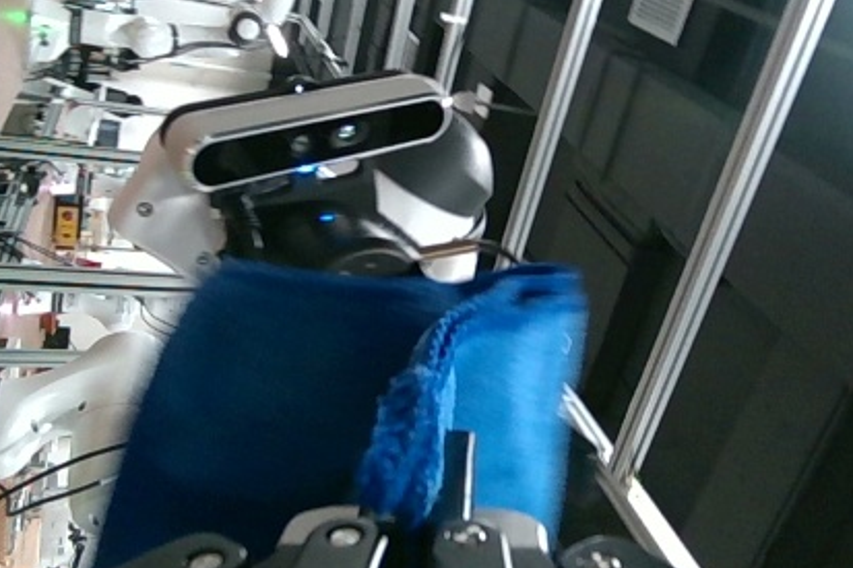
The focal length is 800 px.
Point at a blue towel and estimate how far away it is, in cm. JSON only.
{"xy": [306, 391], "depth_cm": 17.0}
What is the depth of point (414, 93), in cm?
31.6
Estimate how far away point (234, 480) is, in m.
0.163
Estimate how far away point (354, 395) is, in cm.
17.0
